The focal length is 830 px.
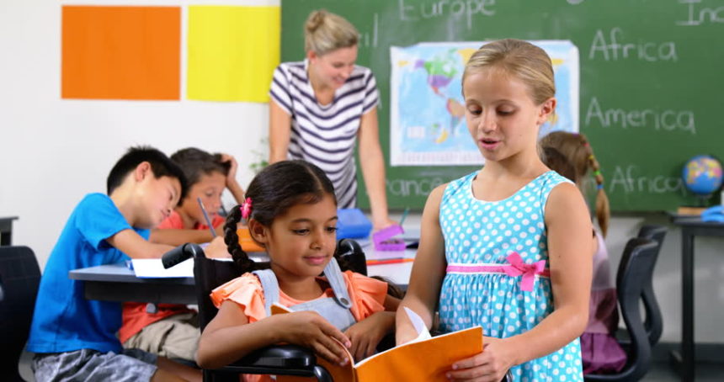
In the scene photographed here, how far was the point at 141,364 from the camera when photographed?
2.19 metres

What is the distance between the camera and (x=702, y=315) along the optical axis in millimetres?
4461

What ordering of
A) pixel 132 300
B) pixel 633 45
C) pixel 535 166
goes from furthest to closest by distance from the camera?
1. pixel 633 45
2. pixel 132 300
3. pixel 535 166

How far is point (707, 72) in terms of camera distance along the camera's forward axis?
433 cm

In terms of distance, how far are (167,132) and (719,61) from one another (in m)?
3.03

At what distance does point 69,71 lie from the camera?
15.6 feet

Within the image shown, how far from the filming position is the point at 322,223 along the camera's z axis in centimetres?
161

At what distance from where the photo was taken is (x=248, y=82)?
4652 mm

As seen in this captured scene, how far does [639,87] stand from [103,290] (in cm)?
320

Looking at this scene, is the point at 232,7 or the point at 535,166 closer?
the point at 535,166

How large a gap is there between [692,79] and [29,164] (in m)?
3.70

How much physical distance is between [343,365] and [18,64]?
4.09 metres

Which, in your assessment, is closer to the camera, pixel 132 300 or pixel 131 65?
pixel 132 300

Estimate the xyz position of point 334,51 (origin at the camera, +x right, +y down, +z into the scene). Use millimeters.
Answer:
(-116, -593, 3514)

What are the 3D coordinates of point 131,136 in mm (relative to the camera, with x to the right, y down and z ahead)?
(-1314, -310, 4711)

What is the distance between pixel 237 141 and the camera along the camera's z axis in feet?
15.3

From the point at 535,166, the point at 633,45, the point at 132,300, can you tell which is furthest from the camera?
the point at 633,45

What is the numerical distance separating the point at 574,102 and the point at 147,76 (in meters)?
2.38

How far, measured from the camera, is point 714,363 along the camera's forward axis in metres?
4.44

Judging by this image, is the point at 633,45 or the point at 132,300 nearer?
the point at 132,300

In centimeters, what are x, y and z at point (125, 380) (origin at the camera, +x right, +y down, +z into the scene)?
(-62, 50, 216)

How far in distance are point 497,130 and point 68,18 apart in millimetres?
4013

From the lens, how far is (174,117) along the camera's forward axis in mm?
4703
